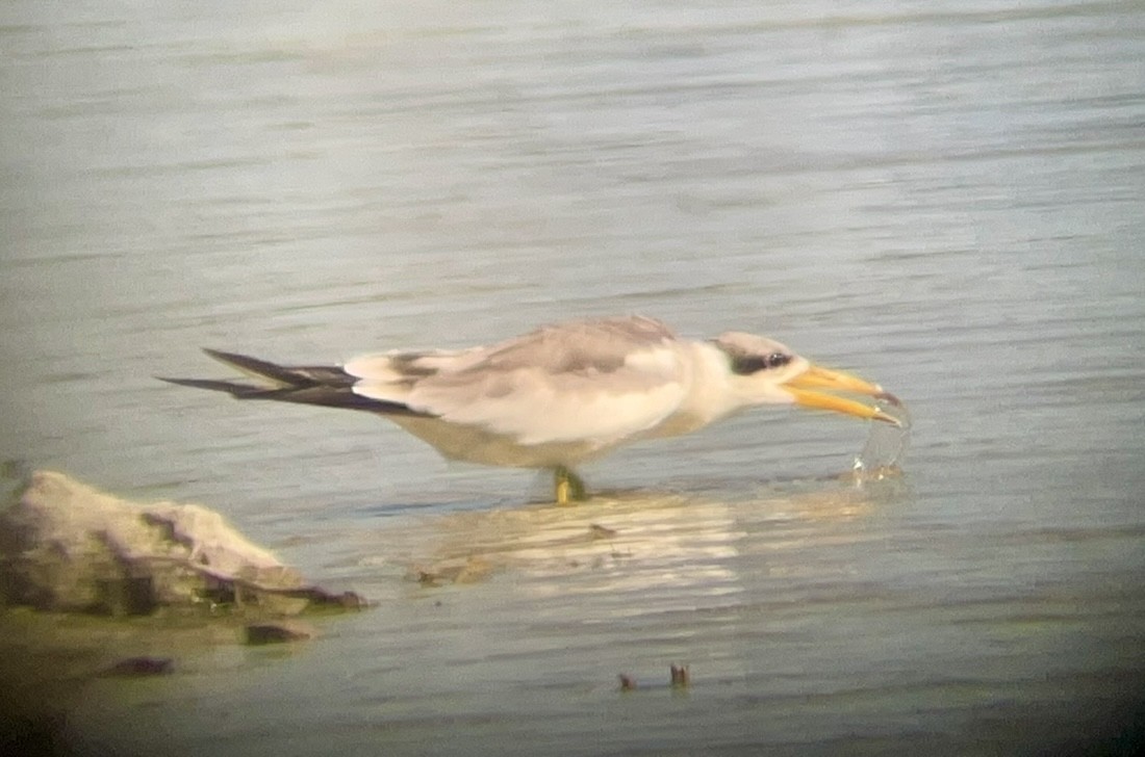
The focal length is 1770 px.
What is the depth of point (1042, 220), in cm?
95.8
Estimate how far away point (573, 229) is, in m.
0.94
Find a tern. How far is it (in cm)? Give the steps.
Location: (563, 390)
Endpoints: (162, 379), (890, 396)
Apparent span = sqrt((890 - 162)^2 + (396 - 379)^2) = 728 px
Physical span ≈ 40.0 cm
Depth = focal length * physical span / apparent span = 1770 * 40.0 / 728 = 97.3 cm
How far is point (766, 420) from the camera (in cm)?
98.6
